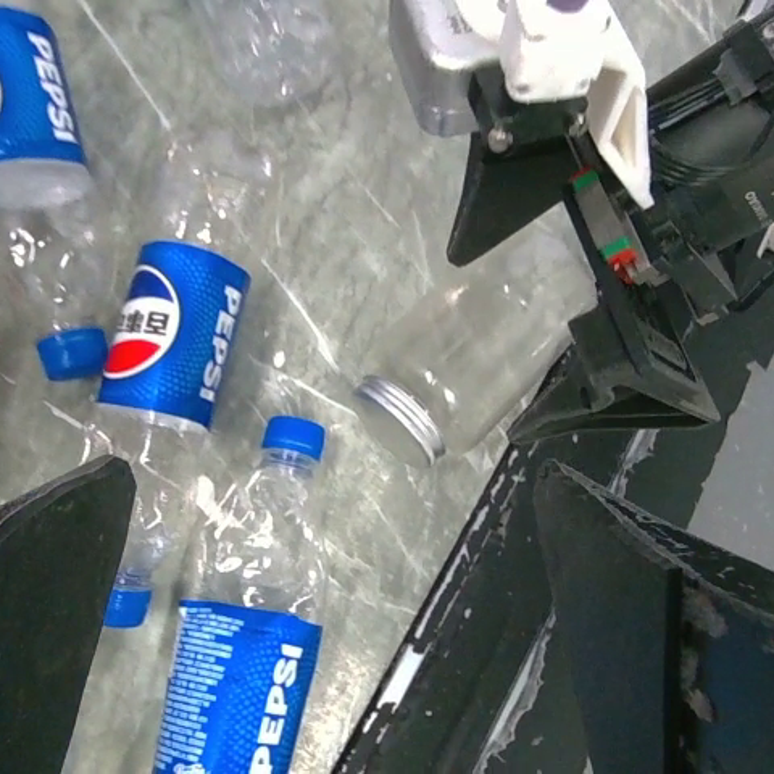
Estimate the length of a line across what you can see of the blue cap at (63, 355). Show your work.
Real size ≈ 3.0 cm
Edge pixels: (40, 359), (107, 348)
Apparent size = √((107 − 40)² + (359 − 348)²) = 68 px
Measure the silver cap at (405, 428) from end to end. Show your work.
Real size ≈ 5.5 cm
Edge pixels: (359, 382), (435, 458)
Apparent size = √((435 − 359)² + (458 − 382)²) = 107 px
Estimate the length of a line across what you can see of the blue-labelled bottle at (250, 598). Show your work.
Real size ≈ 6.6 cm
Edge pixels: (187, 588), (319, 610)
Apparent size = √((319 − 187)² + (610 − 588)²) = 134 px
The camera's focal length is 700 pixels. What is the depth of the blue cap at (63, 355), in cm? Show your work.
Depth = focal length × real size / apparent size = 700 × 3.0 / 68 = 30.9 cm
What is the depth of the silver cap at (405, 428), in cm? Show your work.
Depth = focal length × real size / apparent size = 700 × 5.5 / 107 = 36.0 cm
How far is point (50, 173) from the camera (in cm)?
31.5
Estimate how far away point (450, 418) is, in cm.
38.9
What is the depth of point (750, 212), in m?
0.203
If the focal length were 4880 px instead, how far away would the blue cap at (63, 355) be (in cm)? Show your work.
Depth = focal length × real size / apparent size = 4880 × 3.0 / 68 = 215.3 cm
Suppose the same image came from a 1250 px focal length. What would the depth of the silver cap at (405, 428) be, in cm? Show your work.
Depth = focal length × real size / apparent size = 1250 × 5.5 / 107 = 64.3 cm
